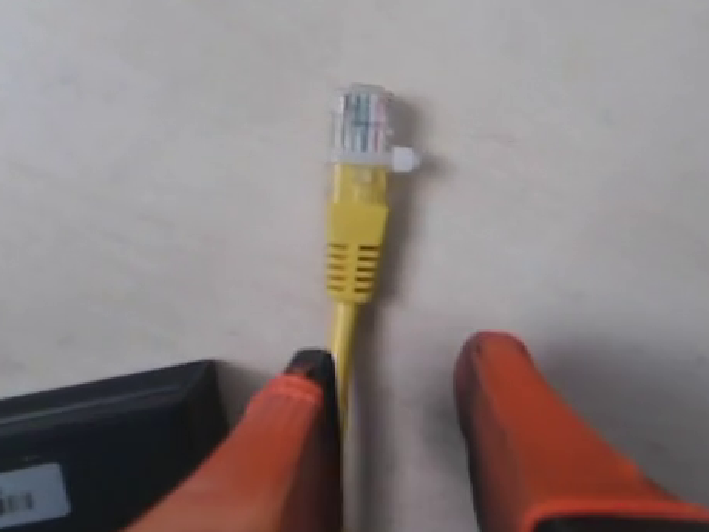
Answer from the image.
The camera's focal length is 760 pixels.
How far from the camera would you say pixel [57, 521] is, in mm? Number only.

133

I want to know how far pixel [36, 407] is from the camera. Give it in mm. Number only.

145

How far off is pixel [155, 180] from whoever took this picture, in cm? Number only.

15

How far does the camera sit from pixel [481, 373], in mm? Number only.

105

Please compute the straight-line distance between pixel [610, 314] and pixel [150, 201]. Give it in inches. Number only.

4

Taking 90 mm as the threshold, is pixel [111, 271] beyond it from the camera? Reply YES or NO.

YES.

